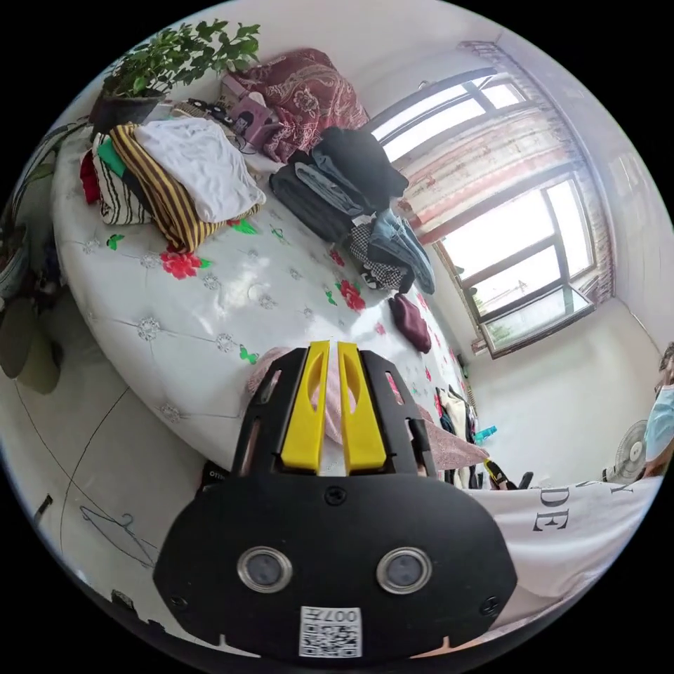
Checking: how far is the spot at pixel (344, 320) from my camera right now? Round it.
Approx. 71 centimetres.
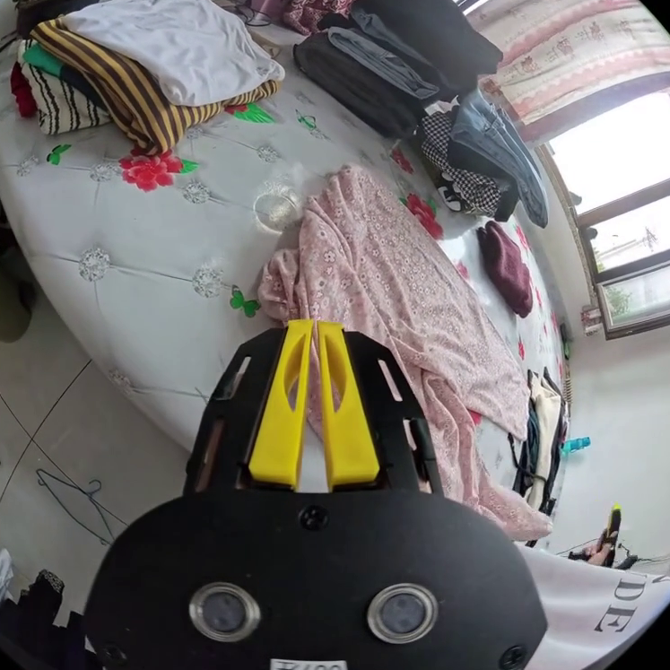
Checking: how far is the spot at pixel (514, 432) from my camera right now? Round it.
Approx. 79 centimetres.
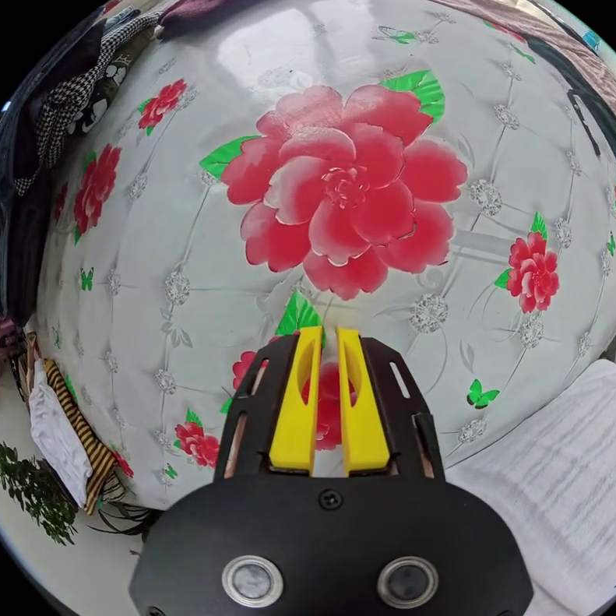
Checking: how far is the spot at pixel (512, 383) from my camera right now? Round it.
Approx. 15 centimetres.
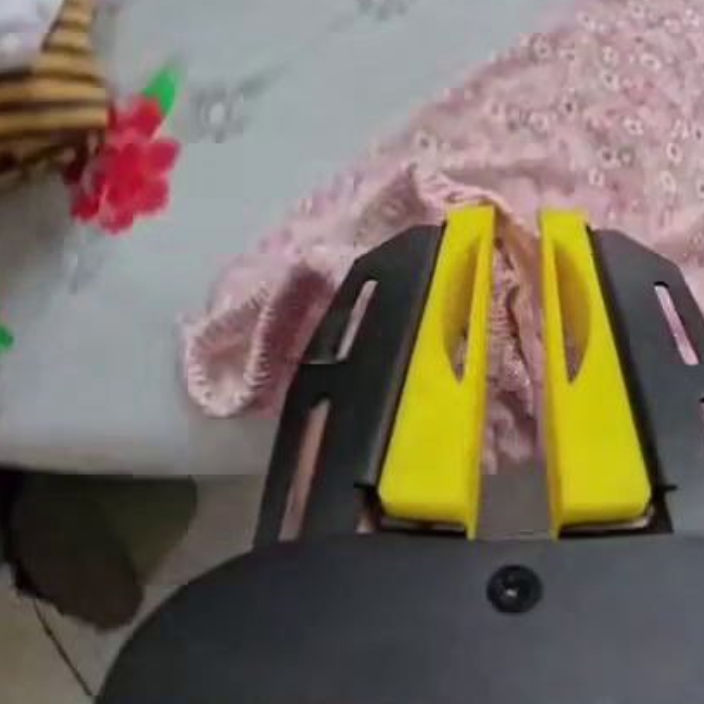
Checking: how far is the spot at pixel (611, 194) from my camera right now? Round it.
Approx. 28 centimetres.
